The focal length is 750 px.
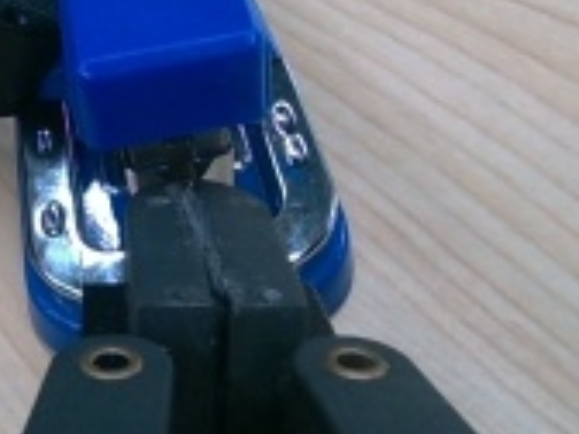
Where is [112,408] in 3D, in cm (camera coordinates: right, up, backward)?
(-1.5, -1.6, -6.1)

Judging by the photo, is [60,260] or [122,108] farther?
[60,260]

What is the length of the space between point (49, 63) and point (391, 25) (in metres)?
0.08

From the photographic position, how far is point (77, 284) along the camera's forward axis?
10.8 cm

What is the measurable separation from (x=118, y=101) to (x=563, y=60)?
4.95 inches

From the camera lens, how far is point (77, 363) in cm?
6.5

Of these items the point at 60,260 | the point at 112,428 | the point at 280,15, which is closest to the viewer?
the point at 112,428

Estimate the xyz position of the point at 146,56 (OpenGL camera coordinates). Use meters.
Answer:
(-0.014, 0.016, -0.073)

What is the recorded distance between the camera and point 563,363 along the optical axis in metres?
0.13

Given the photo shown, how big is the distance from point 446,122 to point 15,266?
9.2 centimetres

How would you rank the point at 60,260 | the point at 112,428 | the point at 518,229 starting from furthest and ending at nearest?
the point at 518,229
the point at 60,260
the point at 112,428

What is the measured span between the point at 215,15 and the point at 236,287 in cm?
2.8

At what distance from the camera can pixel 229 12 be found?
0.08 metres

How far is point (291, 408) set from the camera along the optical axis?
7.1 centimetres

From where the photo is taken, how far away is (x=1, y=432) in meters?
0.12

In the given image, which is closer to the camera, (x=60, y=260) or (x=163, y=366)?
(x=163, y=366)

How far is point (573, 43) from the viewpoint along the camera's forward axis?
0.18 m

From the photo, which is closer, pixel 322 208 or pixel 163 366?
pixel 163 366

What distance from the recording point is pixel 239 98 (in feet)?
0.27

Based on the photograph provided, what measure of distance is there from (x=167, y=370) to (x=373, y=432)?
0.059 feet

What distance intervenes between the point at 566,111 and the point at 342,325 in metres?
0.07

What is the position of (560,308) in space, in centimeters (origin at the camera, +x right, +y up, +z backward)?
(4.5, -1.5, -14.0)

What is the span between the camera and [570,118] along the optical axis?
165 millimetres
